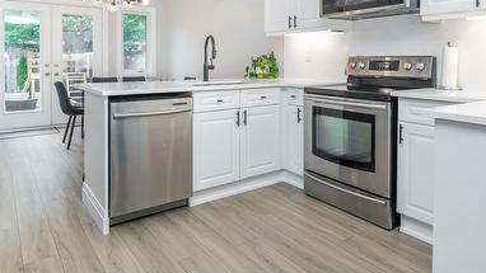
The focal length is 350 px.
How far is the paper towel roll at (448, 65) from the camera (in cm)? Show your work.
Edge pixels: (450, 41), (449, 90)
Physical size ≈ 33.2 cm
Size in the image = √((450 − 449)² + (90 − 41)²) = 49 px
Distance from the camera = focal length × physical size ÷ size in the image = 350 × 33.2 ÷ 49 = 237.1 cm
